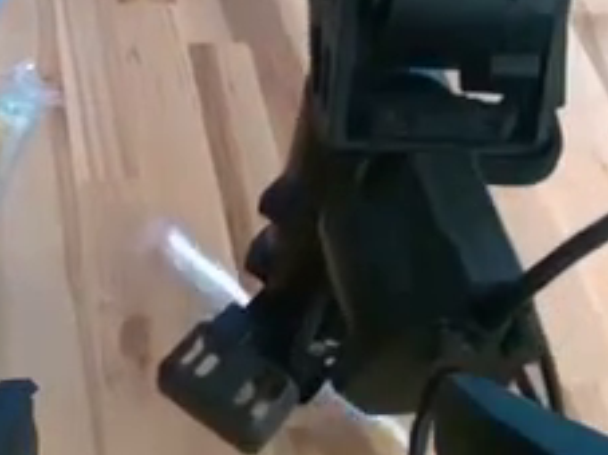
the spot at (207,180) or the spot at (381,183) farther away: spot at (207,180)
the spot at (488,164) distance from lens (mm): 313
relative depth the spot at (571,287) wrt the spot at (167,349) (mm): 101
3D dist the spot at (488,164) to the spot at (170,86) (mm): 308
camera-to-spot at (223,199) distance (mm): 533
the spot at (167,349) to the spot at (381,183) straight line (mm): 210
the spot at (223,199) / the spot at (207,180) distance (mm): 17
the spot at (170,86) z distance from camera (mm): 571
